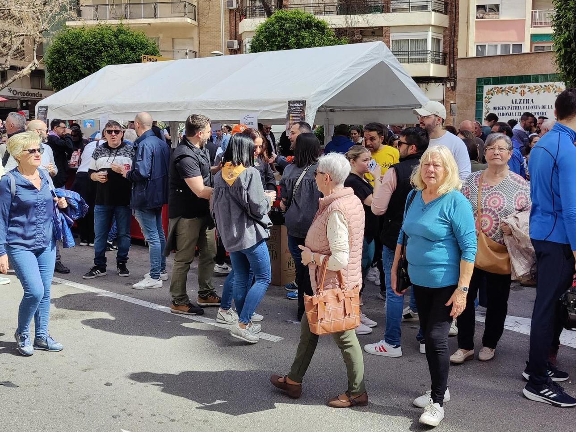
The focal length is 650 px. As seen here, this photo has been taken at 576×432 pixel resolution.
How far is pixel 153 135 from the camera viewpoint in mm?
7507

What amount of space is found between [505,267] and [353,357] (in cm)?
146

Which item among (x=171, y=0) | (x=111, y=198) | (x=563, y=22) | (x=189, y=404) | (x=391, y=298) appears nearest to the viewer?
(x=189, y=404)

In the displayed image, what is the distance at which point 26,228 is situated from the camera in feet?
16.5

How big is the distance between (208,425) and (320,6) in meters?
33.2

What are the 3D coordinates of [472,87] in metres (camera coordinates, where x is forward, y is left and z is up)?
(19.41, -5.57, 3.86)

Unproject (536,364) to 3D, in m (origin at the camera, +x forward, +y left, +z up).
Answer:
(4.21, -1.63, -0.97)

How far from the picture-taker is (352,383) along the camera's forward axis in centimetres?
416

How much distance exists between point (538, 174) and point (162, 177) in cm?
451

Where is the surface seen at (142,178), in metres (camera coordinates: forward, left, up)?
(7.30, 1.61, 0.42)

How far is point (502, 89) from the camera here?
18.5 m

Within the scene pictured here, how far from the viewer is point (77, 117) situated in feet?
41.5

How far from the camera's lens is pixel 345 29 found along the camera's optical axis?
1336 inches

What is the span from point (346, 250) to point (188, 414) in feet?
4.71

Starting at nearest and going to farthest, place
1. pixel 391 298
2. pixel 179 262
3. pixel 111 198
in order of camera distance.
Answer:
pixel 391 298, pixel 179 262, pixel 111 198

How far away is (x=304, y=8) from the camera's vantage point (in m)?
34.6

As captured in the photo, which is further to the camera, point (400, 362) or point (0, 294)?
point (0, 294)

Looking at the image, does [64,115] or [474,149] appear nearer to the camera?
[474,149]

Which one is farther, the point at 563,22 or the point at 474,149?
the point at 563,22

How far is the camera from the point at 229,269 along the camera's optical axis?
820cm

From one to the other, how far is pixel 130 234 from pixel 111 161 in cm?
178

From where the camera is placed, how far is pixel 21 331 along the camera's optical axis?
5.19 meters

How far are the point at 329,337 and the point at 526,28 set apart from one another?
3100 cm
